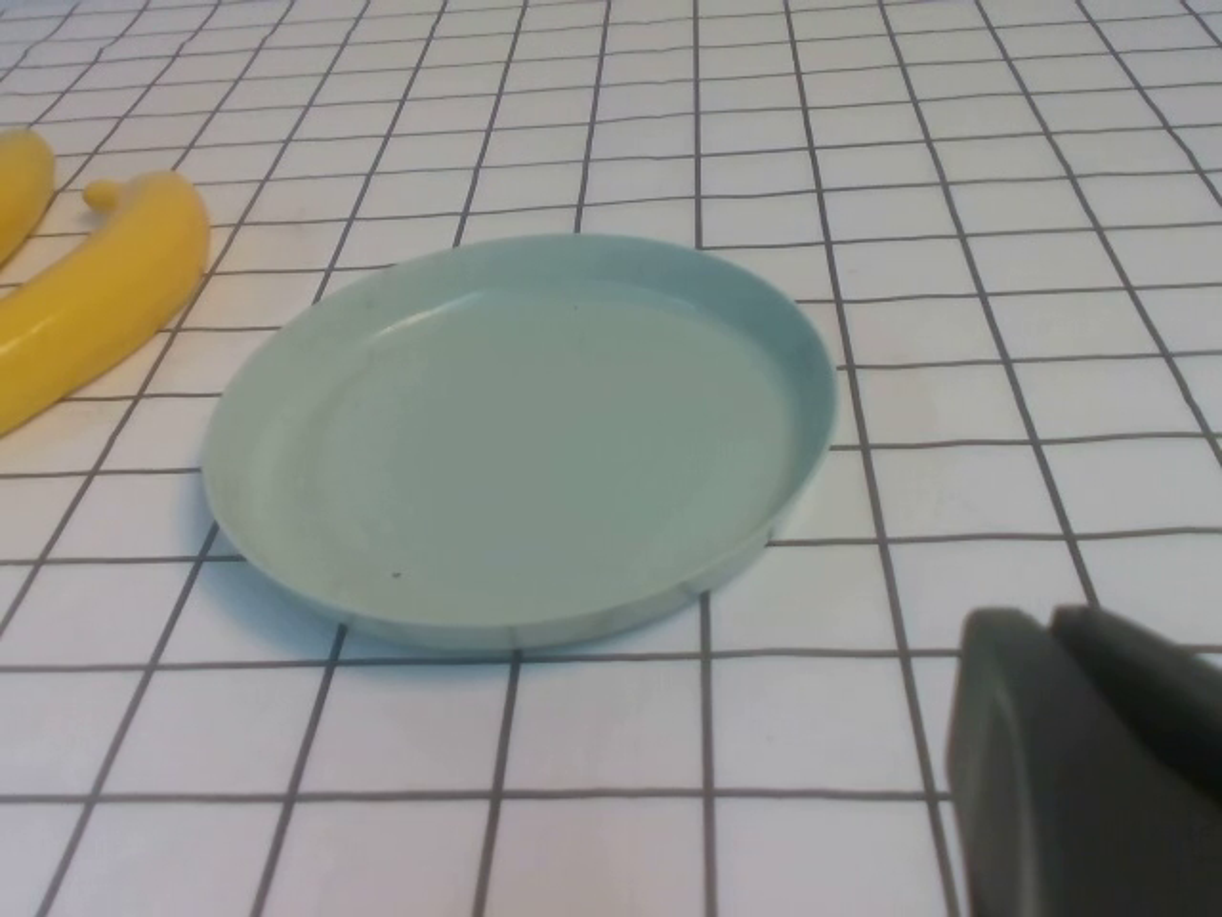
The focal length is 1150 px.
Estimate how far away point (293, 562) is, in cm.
32.8
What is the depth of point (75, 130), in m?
0.58
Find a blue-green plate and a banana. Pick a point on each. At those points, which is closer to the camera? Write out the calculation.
Blue-green plate: pixel (518, 430), depth ≈ 36.6 cm
Banana: pixel (96, 295), depth ≈ 40.4 cm
Comparison: 36.6 < 40.4
Closer to the camera: blue-green plate
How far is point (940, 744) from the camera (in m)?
0.27
